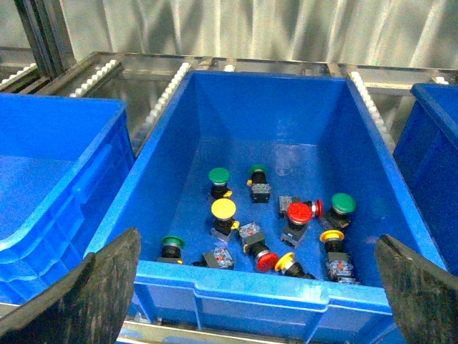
### Tell me whether the jaws would still fall short of the red button seen at (300,212) once pushed 14 cm along their axis. True or false?
True

### Is the gripper going to be short of the yellow button seen at (223,208) even after moving 65 cm in the direction it points? True or false?
False

### Check whether the yellow button seen at (223,208) lies right of the TCP. True or false?
False

### Estimate how far the red button seen at (300,212) sits to the left or right of the gripper tips. Answer in cm. Roughly is fine. Digits only. Positive means right.
10

